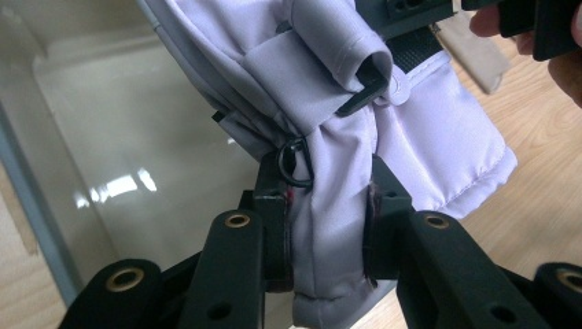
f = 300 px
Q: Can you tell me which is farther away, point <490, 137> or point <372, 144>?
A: Point <490, 137>.
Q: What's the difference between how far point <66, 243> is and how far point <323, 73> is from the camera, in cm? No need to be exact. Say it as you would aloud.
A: Two centimetres.
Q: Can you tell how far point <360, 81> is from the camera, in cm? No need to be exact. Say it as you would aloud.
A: Nine centimetres.
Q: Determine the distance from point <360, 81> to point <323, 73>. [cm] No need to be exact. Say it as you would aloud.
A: One centimetre.
